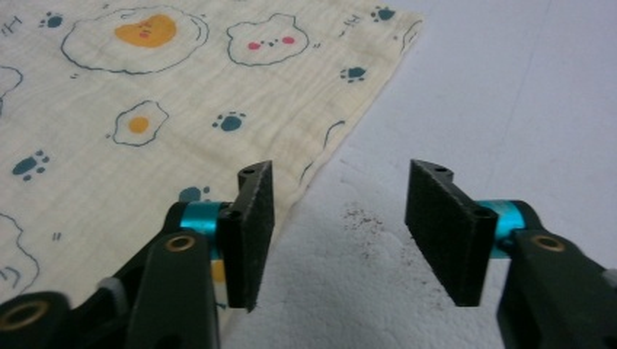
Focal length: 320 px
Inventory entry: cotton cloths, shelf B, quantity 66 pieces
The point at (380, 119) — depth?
16.8 centimetres
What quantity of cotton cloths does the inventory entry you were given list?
The entry lists 66 pieces.
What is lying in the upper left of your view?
A patterned cloth
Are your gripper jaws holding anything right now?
No, there is nothing held between my jaws.
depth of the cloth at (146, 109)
17.1 centimetres
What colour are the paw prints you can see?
Dark blue
